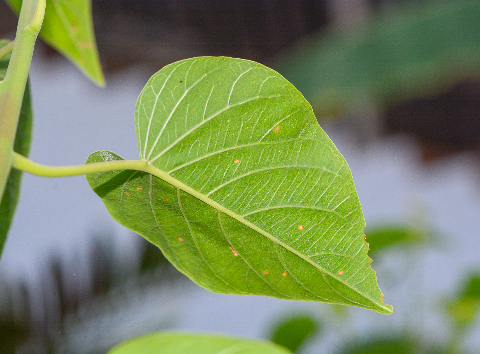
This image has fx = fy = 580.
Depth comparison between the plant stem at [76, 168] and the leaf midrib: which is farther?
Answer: the leaf midrib
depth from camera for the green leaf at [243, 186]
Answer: 21.3 cm
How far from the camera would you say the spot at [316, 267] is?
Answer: 20.8 cm
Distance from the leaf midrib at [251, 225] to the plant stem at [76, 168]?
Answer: 6.6 cm
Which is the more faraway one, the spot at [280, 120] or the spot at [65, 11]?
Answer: the spot at [65, 11]
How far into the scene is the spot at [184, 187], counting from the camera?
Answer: 21.3 cm
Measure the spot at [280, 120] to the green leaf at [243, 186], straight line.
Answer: 2.7 cm
